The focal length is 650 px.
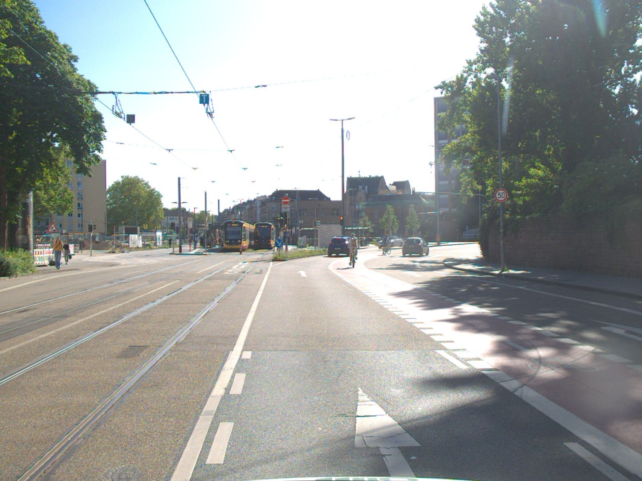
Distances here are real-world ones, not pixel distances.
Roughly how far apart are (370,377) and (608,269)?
20277 millimetres

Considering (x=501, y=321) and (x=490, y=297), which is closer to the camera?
(x=501, y=321)

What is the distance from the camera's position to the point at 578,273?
84.9 ft

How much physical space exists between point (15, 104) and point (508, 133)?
24.8 m

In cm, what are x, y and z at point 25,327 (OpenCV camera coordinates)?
(-546, 153, 1209)

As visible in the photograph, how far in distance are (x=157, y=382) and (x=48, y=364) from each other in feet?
6.87

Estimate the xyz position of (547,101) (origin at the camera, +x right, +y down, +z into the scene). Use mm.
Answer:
(13440, -7893, 38256)

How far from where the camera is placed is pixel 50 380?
729cm

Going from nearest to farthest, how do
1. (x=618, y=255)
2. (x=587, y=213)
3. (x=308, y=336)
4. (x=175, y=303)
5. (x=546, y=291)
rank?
(x=308, y=336) → (x=175, y=303) → (x=546, y=291) → (x=618, y=255) → (x=587, y=213)

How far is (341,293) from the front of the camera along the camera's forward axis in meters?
18.6

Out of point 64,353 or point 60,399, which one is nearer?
point 60,399

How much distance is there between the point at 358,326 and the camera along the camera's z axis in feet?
38.0

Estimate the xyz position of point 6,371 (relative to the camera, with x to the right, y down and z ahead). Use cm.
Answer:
(-378, 150, 786)

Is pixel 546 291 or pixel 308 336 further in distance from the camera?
pixel 546 291

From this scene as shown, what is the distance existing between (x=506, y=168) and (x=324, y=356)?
44.5m

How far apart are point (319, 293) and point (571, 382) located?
11890 millimetres

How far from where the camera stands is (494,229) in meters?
38.5

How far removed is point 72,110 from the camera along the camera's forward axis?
29.3 metres

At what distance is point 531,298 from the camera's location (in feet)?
55.9

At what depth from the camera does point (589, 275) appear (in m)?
24.3

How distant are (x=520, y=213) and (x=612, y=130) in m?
10.5

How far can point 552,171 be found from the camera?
3238cm

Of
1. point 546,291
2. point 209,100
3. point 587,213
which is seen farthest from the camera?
point 587,213
